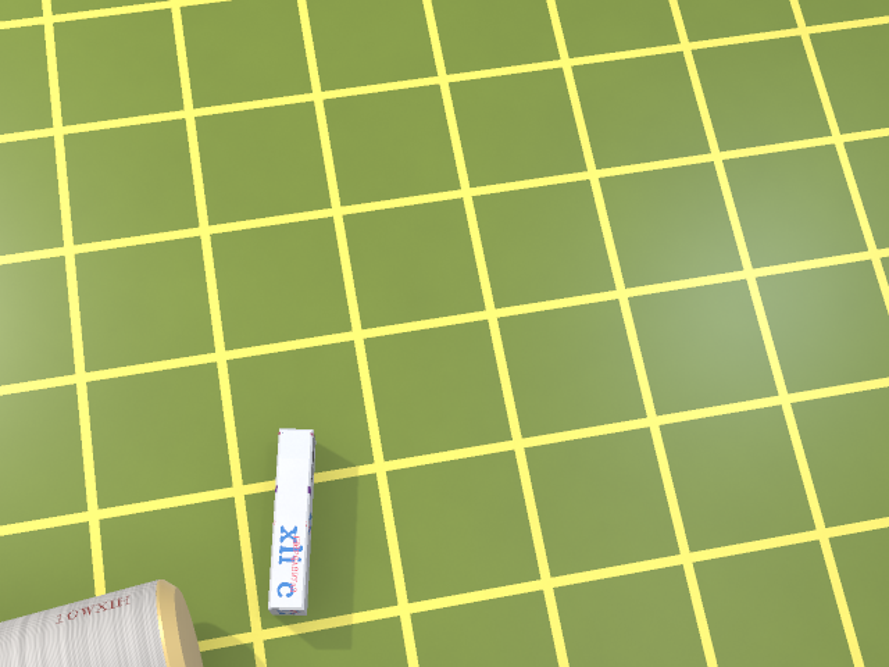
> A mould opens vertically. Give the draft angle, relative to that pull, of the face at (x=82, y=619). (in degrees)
47 deg
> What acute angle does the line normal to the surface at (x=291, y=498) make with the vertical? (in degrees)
0 deg
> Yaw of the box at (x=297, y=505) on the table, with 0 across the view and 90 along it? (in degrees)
89 deg
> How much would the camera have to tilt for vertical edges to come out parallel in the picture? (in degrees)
71 deg
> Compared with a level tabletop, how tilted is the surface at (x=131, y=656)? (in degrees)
4 deg
